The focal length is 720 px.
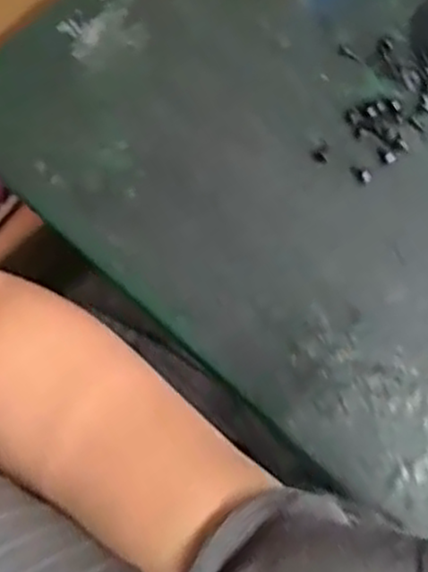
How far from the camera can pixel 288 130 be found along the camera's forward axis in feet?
1.415

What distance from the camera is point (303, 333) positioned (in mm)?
408

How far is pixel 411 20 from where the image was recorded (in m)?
0.437

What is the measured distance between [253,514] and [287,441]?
0.129 meters

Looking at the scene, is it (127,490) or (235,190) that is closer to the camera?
(127,490)

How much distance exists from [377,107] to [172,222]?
0.144m

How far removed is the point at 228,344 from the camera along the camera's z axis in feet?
1.342

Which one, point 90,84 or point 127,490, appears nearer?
point 127,490

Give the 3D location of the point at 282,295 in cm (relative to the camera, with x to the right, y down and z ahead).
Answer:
(3.9, 0.4, 40.9)

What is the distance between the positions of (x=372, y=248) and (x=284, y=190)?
0.204 feet

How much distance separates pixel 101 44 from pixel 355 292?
0.733ft

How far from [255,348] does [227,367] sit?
0.018m

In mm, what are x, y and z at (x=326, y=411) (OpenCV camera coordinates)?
(62, 65, 403)

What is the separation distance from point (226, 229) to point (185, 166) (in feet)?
0.154

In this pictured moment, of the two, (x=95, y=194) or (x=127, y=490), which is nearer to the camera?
(x=127, y=490)

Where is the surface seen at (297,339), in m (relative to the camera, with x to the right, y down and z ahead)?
(0.047, 0.028, 0.408)

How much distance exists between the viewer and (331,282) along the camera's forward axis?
40.9cm

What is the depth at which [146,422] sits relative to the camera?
326 mm

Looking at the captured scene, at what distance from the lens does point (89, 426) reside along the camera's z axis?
32.9 cm

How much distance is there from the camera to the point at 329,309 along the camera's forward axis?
1.342 feet

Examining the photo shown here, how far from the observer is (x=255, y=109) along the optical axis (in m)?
0.438
